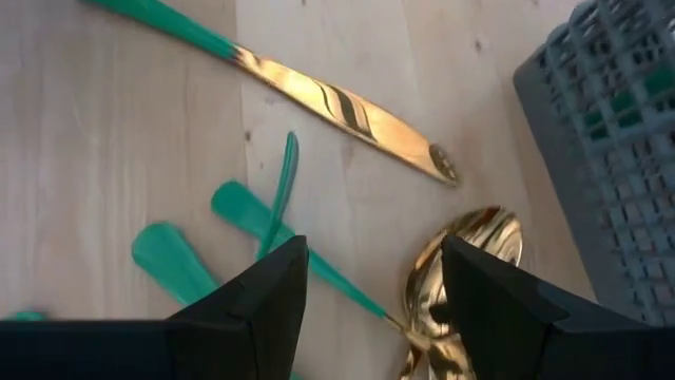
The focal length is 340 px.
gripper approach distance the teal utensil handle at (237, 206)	49 mm
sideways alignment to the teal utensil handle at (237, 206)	Left 58 mm
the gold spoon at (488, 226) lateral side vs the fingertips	Right
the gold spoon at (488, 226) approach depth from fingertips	30 mm
